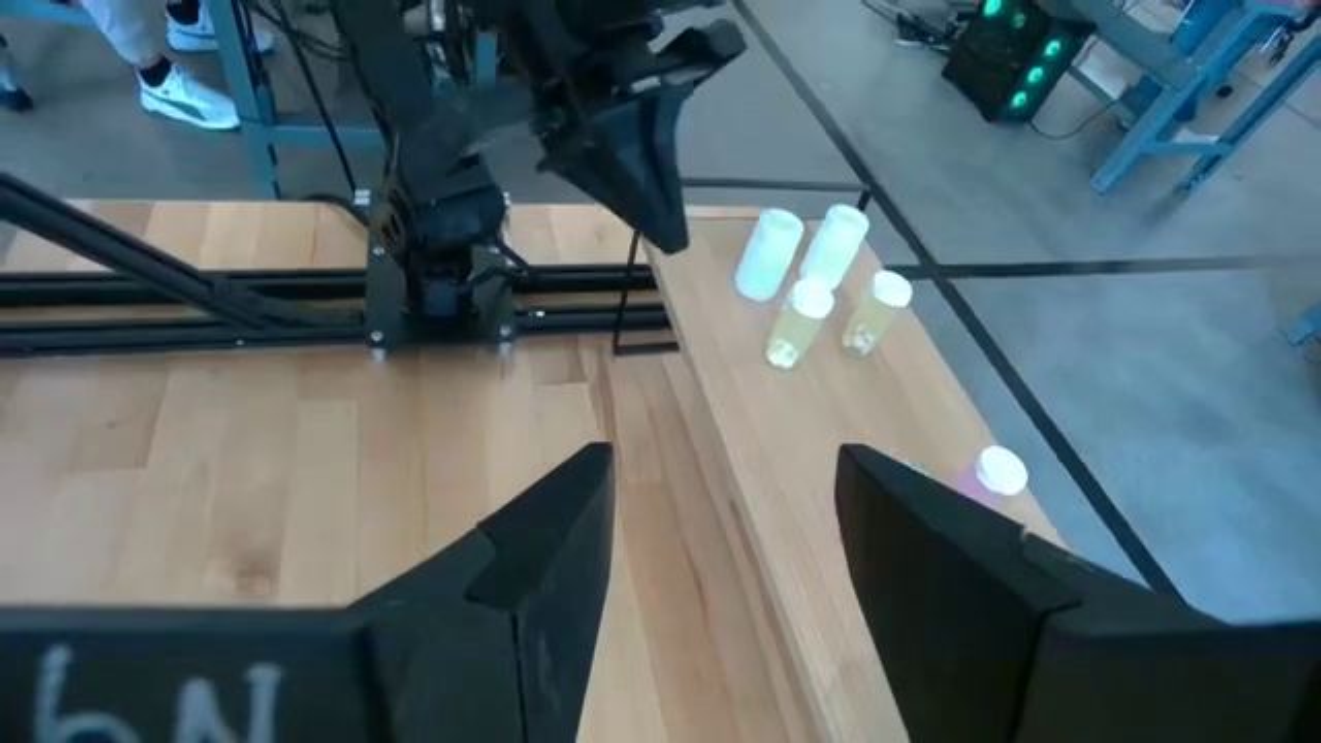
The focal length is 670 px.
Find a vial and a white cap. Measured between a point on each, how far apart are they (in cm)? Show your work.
Vial: pixel (810, 306), depth ≈ 41.9 cm
White cap: pixel (1002, 471), depth ≈ 36.1 cm
Offset across the image ≈ 13.2 cm
Depth offset = 41.9 − 36.1 = 5.8 cm
Total distance = √(offset across the image² + depth offset²) = √(13.2² + 5.8²) = 14.4 cm
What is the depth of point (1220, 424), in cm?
209.1
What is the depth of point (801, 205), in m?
2.392
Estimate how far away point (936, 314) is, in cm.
215.5
